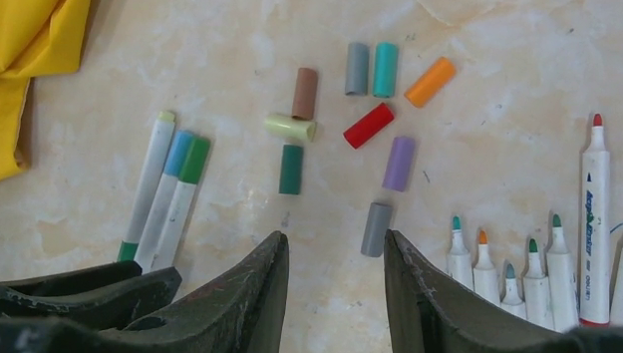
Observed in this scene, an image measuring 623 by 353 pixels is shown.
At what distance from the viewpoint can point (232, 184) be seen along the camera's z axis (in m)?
0.29

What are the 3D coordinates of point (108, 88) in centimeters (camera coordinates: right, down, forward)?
(-14.8, -6.4, 32.8)

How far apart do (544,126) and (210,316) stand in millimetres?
211

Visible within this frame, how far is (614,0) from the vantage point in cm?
21.4

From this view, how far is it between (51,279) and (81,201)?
111 millimetres

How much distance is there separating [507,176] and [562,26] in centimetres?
8.6

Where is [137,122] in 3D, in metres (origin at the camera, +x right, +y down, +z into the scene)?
(-0.123, -0.038, 0.317)

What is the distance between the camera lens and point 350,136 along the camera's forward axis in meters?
0.25

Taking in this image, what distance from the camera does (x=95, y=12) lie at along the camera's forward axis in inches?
13.22

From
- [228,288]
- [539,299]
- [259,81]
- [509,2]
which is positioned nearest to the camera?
[228,288]

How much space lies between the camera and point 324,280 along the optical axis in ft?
0.86

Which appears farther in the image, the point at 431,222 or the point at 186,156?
the point at 186,156

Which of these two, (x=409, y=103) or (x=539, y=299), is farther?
(x=409, y=103)

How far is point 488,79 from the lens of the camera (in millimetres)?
235

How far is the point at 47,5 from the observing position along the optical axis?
307 mm

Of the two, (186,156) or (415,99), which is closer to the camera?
(415,99)

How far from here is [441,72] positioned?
23.5 centimetres

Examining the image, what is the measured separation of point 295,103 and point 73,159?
0.18 meters

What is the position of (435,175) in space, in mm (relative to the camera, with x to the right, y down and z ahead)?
(71, -1, 242)

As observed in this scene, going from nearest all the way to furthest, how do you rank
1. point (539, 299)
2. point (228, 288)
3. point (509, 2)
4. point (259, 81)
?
point (228, 288) < point (539, 299) < point (509, 2) < point (259, 81)

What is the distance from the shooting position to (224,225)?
0.944 feet

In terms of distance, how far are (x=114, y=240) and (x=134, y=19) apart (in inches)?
6.30

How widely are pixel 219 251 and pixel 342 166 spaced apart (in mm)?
100
